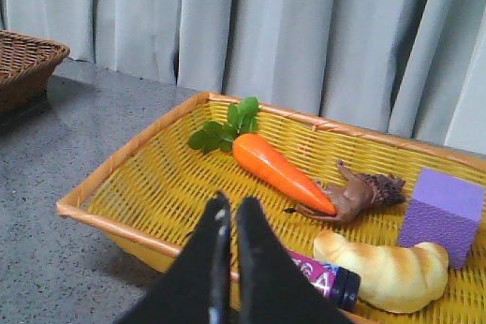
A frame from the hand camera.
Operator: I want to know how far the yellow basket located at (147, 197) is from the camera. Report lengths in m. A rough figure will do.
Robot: ~0.45 meters
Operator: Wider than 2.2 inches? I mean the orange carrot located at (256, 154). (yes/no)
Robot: No
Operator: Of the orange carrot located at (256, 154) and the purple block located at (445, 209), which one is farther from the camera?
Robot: The orange carrot
